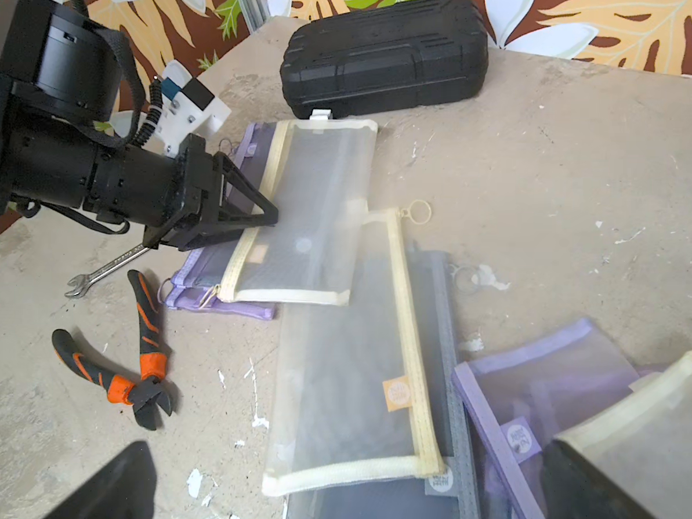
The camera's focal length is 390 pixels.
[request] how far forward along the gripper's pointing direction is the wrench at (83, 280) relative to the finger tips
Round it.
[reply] approximately 30 cm
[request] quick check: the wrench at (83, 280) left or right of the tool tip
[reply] left
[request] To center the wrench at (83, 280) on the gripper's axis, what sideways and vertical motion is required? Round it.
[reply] 29 cm to the left and 14 cm down
